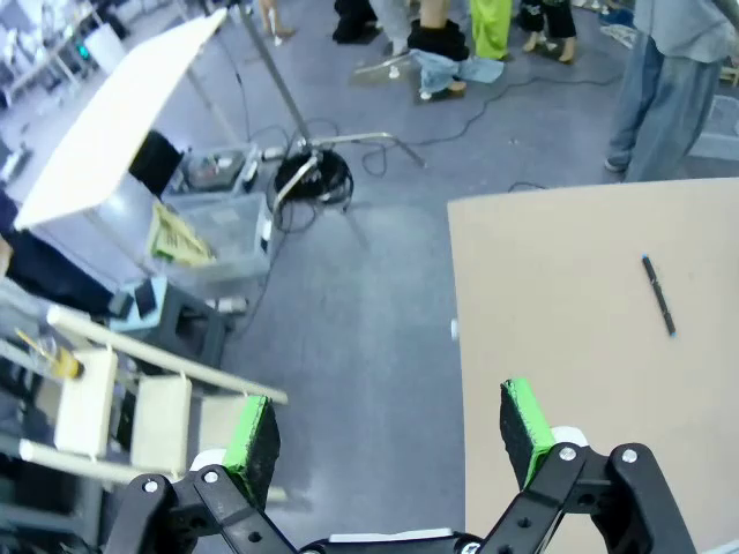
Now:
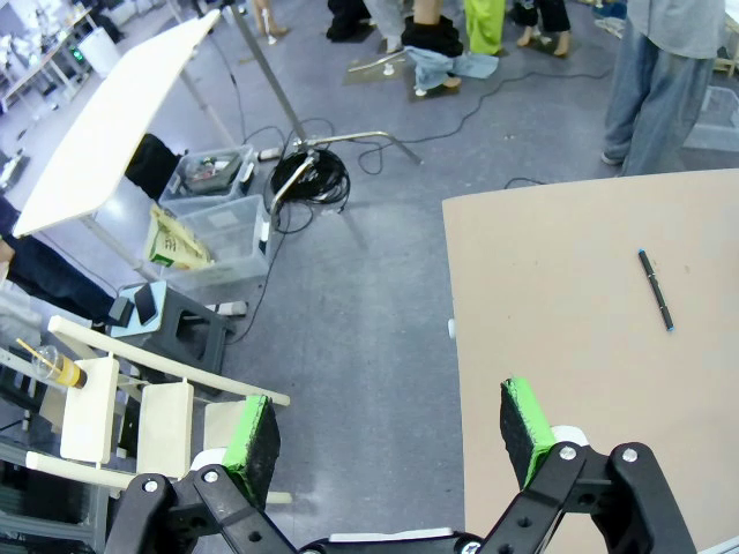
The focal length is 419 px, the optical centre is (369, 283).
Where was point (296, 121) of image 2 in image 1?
[300, 121]
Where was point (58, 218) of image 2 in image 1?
[60, 212]
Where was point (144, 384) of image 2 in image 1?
[142, 379]
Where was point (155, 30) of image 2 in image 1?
[161, 28]
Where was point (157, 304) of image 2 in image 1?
[157, 299]
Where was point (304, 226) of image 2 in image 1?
[306, 226]
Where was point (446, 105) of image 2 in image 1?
[451, 109]
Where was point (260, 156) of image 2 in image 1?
[264, 155]
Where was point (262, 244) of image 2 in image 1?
[264, 242]
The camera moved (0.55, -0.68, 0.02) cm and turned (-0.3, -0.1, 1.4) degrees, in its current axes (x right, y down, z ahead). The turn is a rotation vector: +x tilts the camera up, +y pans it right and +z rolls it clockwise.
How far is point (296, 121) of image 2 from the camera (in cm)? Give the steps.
Same point in image 1: (300, 121)
Lens distortion: too large to triangulate
Depth by eye ≈ 174.5 cm
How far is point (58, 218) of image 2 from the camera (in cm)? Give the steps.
Same point in image 1: (60, 212)
Lens distortion: too large to triangulate
Depth by eye ≈ 105.9 cm
